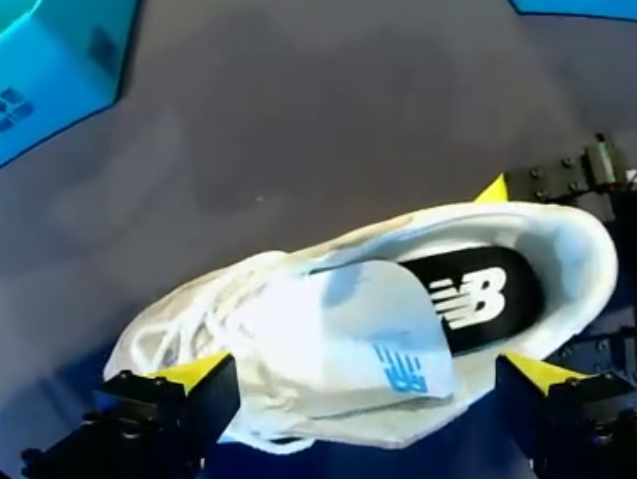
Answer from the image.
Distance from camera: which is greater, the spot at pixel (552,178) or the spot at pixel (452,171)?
The spot at pixel (452,171).
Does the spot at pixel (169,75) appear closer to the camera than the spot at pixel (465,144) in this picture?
No.
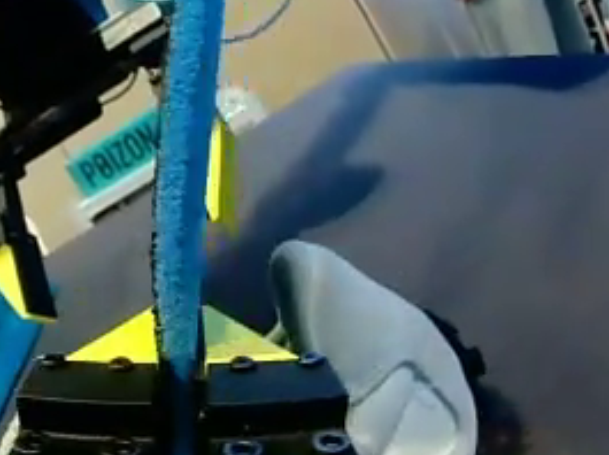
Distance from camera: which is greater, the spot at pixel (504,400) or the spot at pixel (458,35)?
The spot at pixel (458,35).
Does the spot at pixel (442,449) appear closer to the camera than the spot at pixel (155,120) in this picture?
Yes.
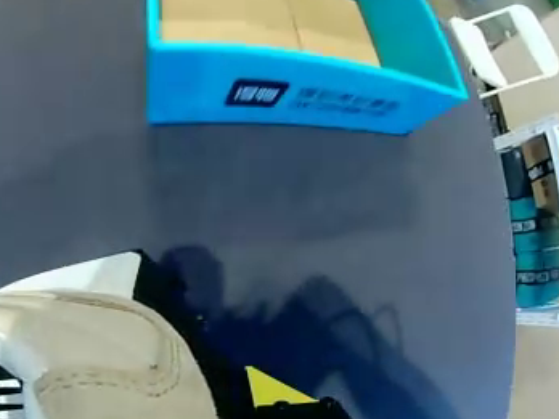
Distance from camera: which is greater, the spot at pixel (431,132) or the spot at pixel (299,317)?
The spot at pixel (431,132).
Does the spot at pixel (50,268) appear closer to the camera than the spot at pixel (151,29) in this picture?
No.
